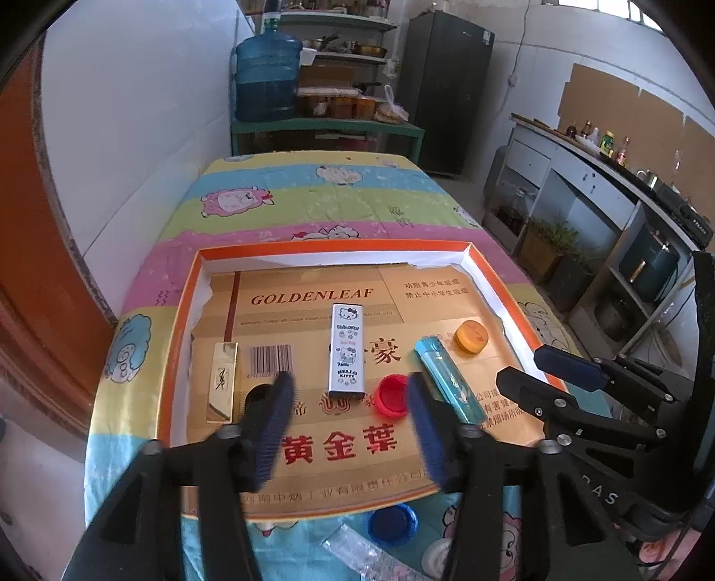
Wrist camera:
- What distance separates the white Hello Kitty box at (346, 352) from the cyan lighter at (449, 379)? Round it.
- 8 centimetres
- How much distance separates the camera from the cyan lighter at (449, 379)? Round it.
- 19 centimetres
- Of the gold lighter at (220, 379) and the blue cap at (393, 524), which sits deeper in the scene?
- The gold lighter
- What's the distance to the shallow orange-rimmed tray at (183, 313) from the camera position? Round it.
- 19 centimetres
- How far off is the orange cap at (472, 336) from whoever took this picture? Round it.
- 22 centimetres
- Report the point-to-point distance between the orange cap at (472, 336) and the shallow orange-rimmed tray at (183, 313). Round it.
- 24 centimetres
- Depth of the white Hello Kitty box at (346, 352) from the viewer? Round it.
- 20 centimetres
